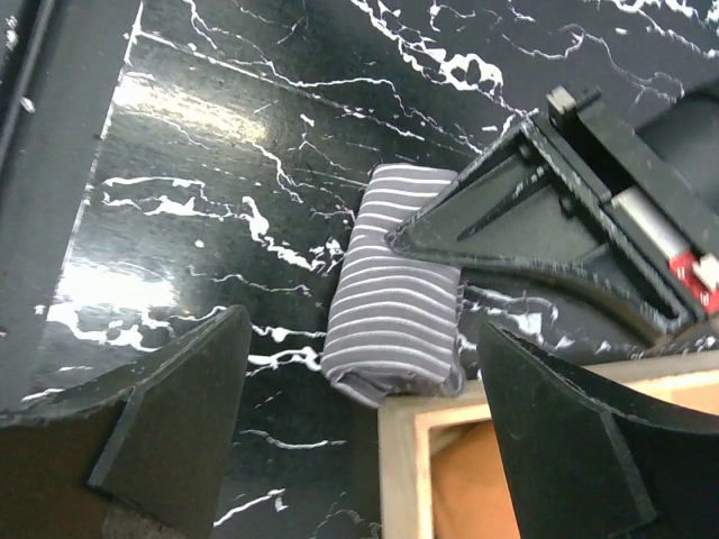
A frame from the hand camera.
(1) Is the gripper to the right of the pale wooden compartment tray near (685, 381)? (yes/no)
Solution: No
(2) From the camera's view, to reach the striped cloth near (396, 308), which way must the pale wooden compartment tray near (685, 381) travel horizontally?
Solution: Left
